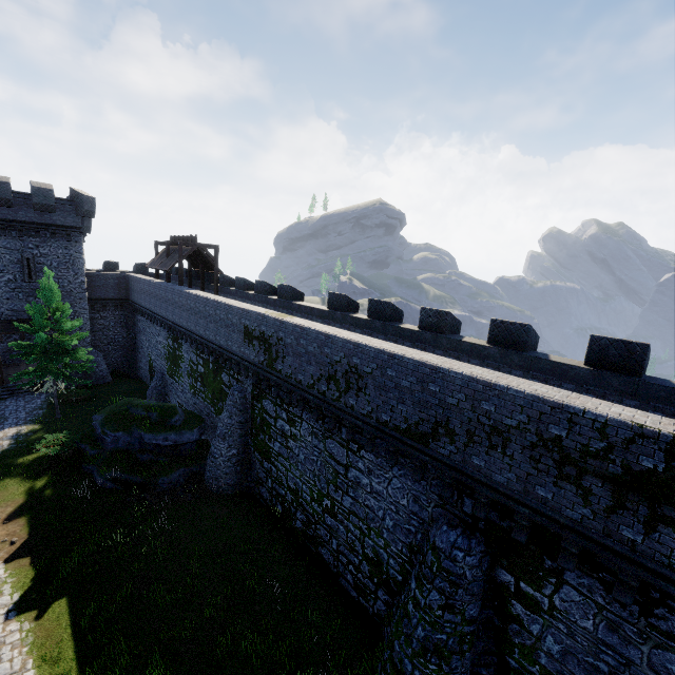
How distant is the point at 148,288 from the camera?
2917 centimetres

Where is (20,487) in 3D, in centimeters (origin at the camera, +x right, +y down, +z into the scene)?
(-1665, 790, 1773)

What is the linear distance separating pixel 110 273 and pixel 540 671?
1581 inches

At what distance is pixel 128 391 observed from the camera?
3073cm

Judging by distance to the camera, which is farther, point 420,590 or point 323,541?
point 323,541

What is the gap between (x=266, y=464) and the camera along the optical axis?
57.8 ft

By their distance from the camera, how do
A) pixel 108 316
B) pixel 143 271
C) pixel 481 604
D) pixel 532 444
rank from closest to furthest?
1. pixel 532 444
2. pixel 481 604
3. pixel 108 316
4. pixel 143 271

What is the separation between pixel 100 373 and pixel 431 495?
3369 centimetres

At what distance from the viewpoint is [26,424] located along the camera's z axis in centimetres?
2372

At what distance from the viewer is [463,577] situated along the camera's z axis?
8.91 metres

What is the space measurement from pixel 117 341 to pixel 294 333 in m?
30.5

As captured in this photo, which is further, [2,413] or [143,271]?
[143,271]

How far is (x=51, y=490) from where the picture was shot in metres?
17.7

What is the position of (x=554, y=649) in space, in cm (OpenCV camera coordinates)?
(520, 748, 810)

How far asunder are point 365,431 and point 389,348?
3119mm

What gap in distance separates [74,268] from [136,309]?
6261 mm

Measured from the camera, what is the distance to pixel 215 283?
27688 mm

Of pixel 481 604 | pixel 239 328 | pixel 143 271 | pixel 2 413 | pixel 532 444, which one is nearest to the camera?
pixel 532 444

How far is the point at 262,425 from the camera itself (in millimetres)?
17594

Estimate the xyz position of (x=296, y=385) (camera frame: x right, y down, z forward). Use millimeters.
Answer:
(-1687, 1994, 14023)

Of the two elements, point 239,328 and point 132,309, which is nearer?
point 239,328

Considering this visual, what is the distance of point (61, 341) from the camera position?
77.3 feet

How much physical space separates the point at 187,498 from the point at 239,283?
49.3 ft
